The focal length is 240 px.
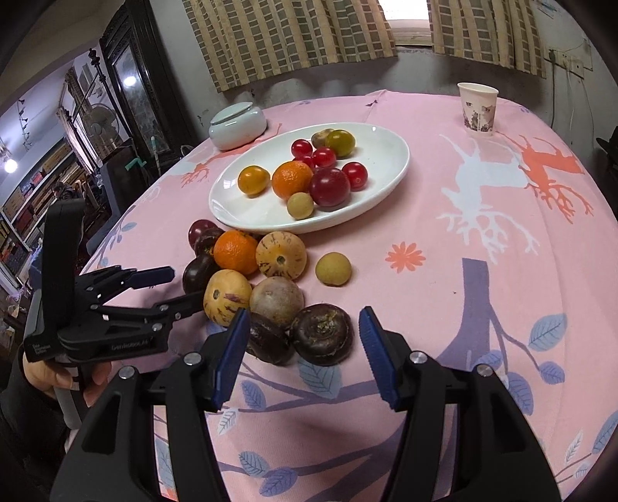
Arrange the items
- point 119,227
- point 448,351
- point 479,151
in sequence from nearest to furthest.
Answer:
point 448,351
point 479,151
point 119,227

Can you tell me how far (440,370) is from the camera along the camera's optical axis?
0.07m

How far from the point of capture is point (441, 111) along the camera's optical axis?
35.5cm

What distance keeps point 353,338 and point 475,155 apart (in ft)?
0.95

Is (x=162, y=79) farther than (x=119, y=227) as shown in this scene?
Yes

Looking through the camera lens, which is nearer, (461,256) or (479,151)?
(461,256)

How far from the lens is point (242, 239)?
204 millimetres

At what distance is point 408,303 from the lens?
0.523 feet

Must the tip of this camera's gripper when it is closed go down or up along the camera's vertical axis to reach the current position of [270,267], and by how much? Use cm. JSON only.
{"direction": "up", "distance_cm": 2.5}

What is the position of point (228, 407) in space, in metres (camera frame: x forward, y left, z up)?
(0.139, 0.057, -0.112)

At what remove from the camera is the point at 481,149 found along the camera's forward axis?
9.76 inches

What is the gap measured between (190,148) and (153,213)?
3.458 feet

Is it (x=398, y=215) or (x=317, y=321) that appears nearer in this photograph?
(x=317, y=321)

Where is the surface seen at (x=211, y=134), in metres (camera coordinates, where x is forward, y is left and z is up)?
(0.468, 0.217, 0.272)

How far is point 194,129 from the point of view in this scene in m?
1.35

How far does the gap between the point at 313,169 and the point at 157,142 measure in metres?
1.58

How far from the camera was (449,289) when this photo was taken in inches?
6.07

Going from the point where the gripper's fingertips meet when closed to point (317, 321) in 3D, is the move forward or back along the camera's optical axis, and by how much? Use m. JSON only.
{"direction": "forward", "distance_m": 0.020}

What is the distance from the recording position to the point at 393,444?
9.9 cm

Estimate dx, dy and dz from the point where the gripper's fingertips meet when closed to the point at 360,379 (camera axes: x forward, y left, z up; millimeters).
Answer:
(5, -34, -45)

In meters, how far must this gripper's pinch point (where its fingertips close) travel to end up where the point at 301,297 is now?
0.05

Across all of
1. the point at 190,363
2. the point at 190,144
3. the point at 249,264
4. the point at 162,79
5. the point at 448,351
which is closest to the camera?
the point at 190,363

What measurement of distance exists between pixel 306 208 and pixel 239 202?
11.9cm

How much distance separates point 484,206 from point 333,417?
234 millimetres

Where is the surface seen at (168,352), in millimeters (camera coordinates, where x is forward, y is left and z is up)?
(183, 130, -95)

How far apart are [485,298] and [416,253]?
0.230 feet

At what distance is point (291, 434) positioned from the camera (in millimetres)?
119
